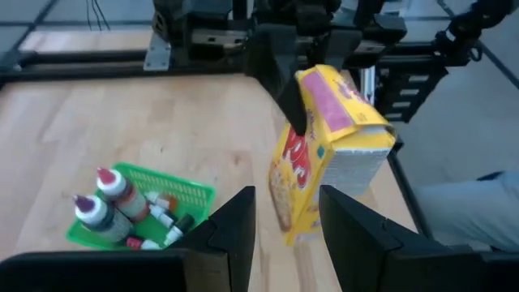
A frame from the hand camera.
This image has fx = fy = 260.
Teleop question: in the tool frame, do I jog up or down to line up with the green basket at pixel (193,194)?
down
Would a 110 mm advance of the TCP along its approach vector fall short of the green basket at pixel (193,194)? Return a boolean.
true
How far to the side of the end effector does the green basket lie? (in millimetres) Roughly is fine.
left by 106
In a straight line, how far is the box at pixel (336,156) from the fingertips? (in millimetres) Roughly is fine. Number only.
52
